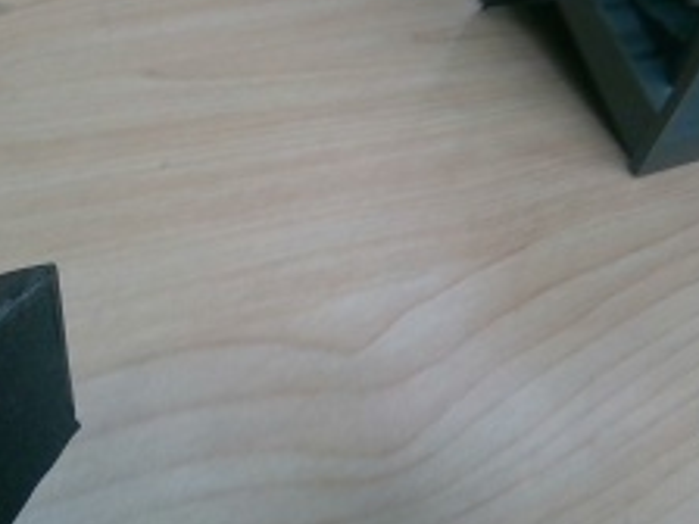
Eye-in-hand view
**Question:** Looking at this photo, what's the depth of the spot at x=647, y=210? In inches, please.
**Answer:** I'd say 8 inches.

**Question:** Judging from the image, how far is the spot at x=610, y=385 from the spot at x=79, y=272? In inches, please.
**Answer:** It's about 5 inches.

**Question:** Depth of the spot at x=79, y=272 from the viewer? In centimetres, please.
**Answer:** I'd say 15 centimetres.

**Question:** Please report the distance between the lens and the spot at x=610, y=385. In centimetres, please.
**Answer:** Around 16 centimetres.

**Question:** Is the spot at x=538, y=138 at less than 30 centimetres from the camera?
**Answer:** Yep

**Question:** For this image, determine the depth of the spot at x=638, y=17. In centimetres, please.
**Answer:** I'd estimate 20 centimetres.

